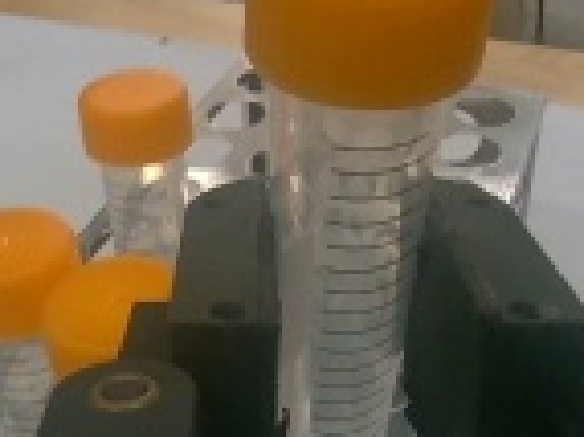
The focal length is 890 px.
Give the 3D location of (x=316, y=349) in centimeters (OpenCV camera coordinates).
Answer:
(0.3, 1.4, 9.2)

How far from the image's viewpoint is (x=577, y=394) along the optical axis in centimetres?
7.5

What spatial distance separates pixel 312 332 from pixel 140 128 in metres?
0.08

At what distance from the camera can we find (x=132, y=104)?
0.16 meters

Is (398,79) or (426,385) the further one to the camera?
(426,385)

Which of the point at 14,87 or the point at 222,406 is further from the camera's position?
the point at 14,87

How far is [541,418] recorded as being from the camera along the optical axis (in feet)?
0.25

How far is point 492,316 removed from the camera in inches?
2.96

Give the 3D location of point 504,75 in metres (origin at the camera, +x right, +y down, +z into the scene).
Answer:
(0.114, -0.076, 0.485)

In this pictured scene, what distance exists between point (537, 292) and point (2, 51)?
0.45 metres

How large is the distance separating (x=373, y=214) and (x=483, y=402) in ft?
0.06

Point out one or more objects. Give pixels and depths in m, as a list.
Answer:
- tube [353,247]: 0.084 m

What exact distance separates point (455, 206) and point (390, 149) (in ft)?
0.07

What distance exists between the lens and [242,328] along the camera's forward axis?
3.02 inches

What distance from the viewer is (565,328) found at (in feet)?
0.25

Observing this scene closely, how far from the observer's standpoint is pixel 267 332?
0.08 m

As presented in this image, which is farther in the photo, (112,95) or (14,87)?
(14,87)

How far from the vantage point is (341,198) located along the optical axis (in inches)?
3.15
